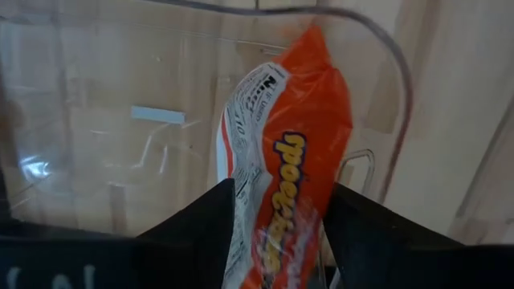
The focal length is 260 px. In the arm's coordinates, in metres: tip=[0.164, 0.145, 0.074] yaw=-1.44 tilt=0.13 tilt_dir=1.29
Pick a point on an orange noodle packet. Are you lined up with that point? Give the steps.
Orange noodle packet: at (280, 168)
Spot straight below the gripper: (282, 192)
Offset right in the image ≈ -0.001 m
Offset up in the image ≈ 0.017 m
Image right, in the arm's axes = (cos(yaw), sin(yaw)) = (cos(-1.44), sin(-1.44)) = (0.130, -0.991)
Image up, in the arm's axes = (-sin(yaw), cos(yaw)) = (0.991, 0.130)
Move = offset right × image right + offset up × image up = -0.001 × (0.130, -0.991) + 0.017 × (0.991, 0.130) = (0.017, 0.003) m
Target = tip + move = (0.164, 0.145) + (0.017, 0.003) = (0.181, 0.148) m
Distance to move = √(0.017² + 0.003²) = 0.017 m
Lined up (within 0.02 m)? 0.017 < 0.02, so yes
